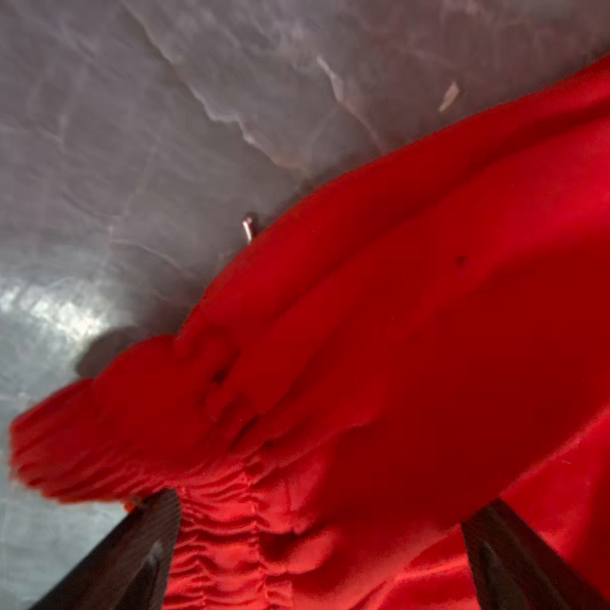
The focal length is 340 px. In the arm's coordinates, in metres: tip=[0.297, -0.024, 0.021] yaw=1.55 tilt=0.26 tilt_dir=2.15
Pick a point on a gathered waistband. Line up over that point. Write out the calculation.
Gathered waistband: pixel (220, 527)
Where the gripper would land: (316, 501)
Gap right in the image ≈ -0.025 m
Gap up in the image ≈ 0.001 m
Image right, in the arm's axes = (cos(yaw), sin(yaw)) = (cos(1.55), sin(1.55)) = (0.021, 1.000)
Image up, in the arm's axes = (-sin(yaw), cos(yaw)) = (-1.000, 0.021)
Move = gap right * image right + gap up * image up = -0.025 * (0.021, 1.000) + 0.001 * (-1.000, 0.021) = (-0.002, -0.025) m
Goal = tip + move = (0.297, -0.024) + (-0.002, -0.025) = (0.295, -0.049) m
Distance to move = sqrt((-0.002)^2 + (-0.025)^2) = 0.025 m
Lined up already (within 0.02 m)? 0.025 >= 0.02, so no
